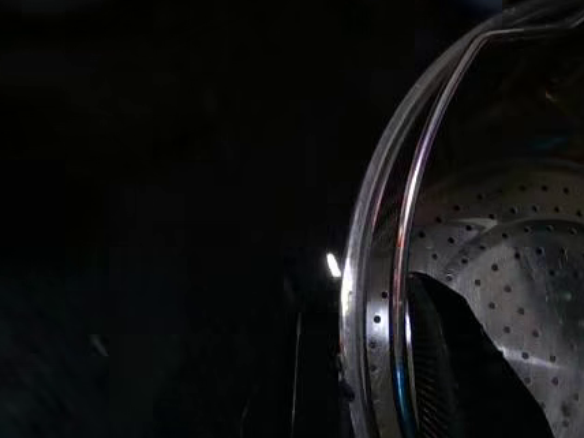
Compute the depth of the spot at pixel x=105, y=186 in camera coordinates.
Roughly 202 mm
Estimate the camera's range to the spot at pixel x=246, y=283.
Roughly 207 mm
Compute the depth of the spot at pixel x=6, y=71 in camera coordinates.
Roughly 210 mm
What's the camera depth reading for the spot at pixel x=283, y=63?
Roughly 272 mm
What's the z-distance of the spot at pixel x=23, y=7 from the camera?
Roughly 227 mm
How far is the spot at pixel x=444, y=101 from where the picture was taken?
Roughly 116 mm
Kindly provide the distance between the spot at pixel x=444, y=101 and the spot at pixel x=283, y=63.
Roughly 169 mm
